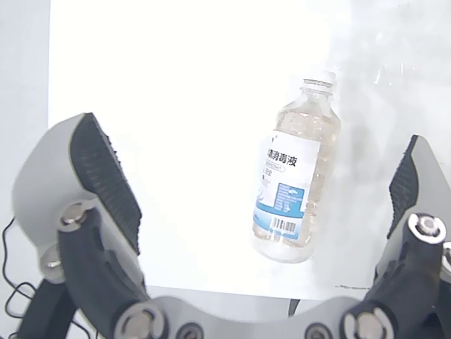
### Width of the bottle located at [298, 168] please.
Roughly 6.0 centimetres.

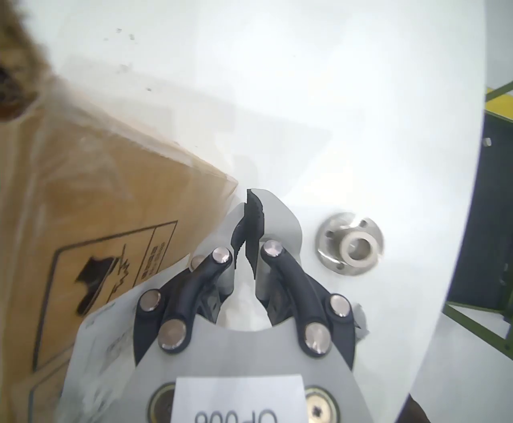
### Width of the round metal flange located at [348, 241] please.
Roughly 6.1 centimetres.

